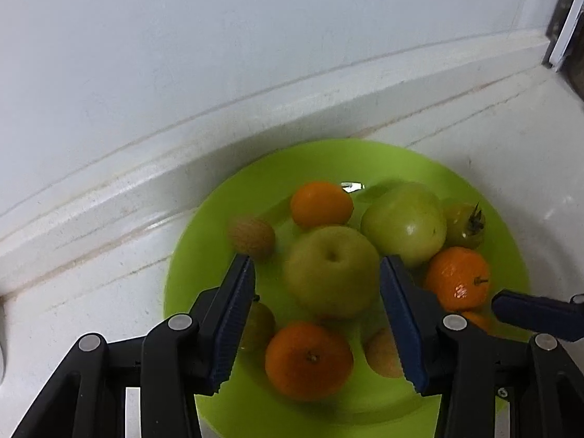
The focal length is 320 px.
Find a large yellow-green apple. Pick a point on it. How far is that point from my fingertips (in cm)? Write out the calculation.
Where the fingertips would meet: at (316, 264), depth: about 13.1 cm
Large yellow-green apple: at (330, 267), depth: about 14.7 cm
Forward = object depth - fingertip depth = 14.7 - 13.1 = 1.6 cm
Right of the fingertips: about 0.7 cm
Down from the fingertips: about 0.6 cm
Straight-line distance = sqrt(forward^2 + right^2 + down^2) = sqrt(1.6^2 + 0.7^2 + 0.6^2) = 1.8 cm
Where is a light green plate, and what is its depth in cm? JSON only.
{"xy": [371, 432], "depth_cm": 12.3}
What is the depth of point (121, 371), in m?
0.06
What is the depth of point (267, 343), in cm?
14.6
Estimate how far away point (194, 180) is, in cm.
20.2
